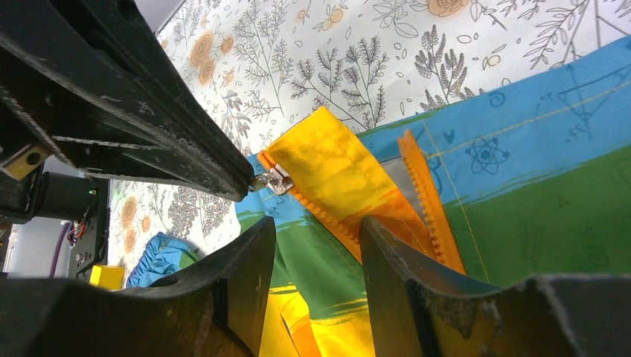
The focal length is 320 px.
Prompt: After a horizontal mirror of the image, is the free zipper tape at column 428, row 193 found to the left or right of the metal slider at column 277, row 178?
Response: left

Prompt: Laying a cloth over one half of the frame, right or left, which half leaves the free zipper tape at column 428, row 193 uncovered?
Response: left

